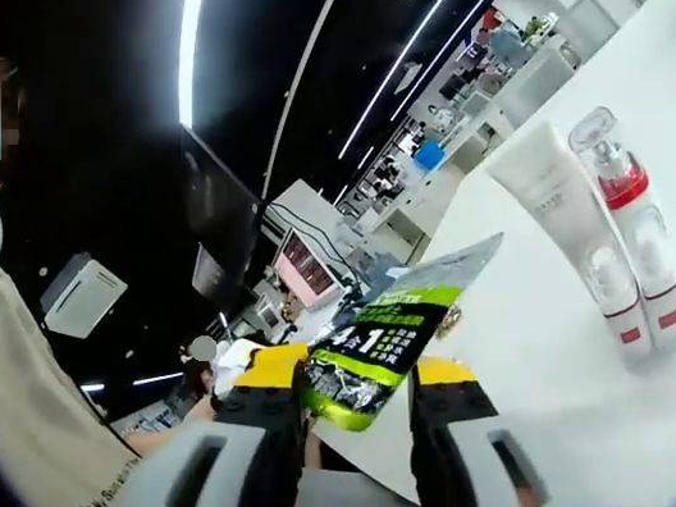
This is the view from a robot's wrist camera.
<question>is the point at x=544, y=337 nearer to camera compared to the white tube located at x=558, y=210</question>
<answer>No</answer>
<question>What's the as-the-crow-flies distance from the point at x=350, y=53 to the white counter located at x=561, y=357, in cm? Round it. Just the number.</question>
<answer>393</answer>
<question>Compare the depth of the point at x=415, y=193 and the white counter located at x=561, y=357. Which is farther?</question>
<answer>point at x=415, y=193</answer>
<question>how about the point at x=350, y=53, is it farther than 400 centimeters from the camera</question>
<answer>No</answer>
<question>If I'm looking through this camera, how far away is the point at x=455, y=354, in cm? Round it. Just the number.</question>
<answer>35</answer>
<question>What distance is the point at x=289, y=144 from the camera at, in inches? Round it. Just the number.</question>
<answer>155</answer>
